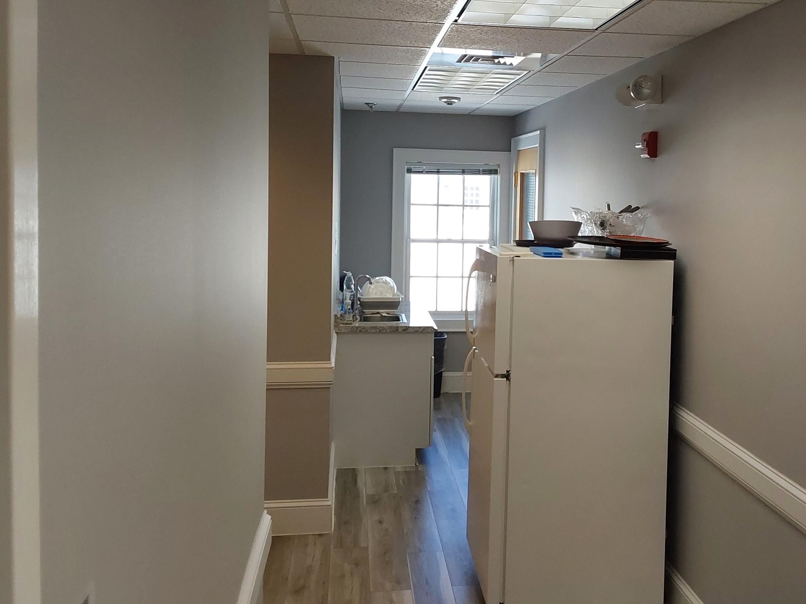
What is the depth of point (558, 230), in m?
3.906
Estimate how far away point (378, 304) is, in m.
6.145
